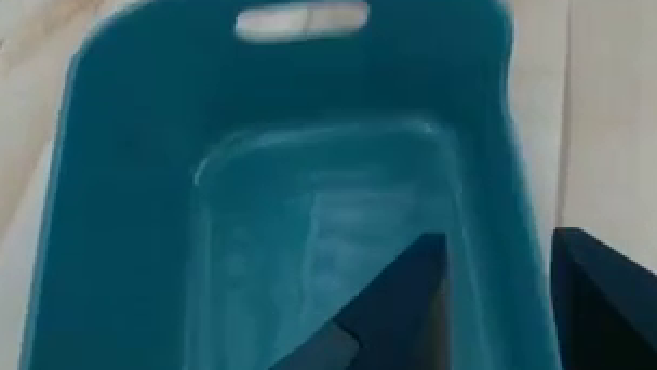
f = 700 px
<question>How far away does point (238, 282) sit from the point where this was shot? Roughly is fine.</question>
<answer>About 28 centimetres.</answer>
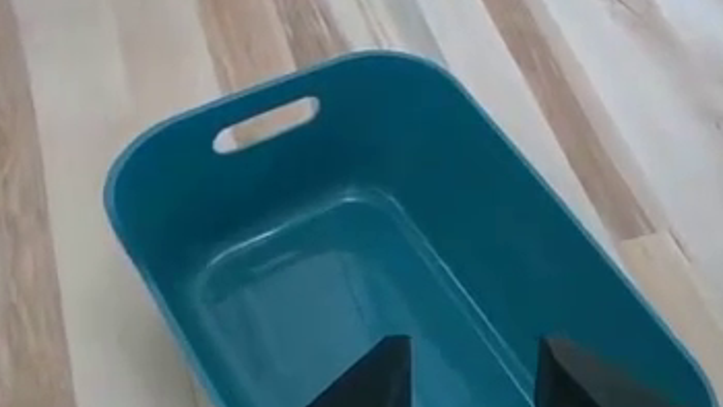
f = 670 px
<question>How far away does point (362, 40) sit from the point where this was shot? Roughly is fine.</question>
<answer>About 40 centimetres.</answer>
